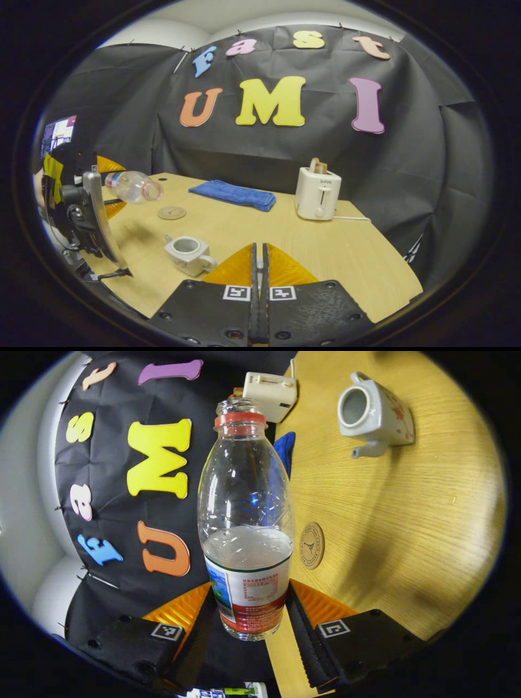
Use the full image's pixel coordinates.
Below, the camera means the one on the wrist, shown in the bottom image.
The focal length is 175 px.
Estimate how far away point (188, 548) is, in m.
0.70
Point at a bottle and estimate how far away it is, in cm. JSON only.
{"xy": [247, 528], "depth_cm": 8.9}
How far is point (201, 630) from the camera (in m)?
0.08
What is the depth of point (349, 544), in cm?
19.6
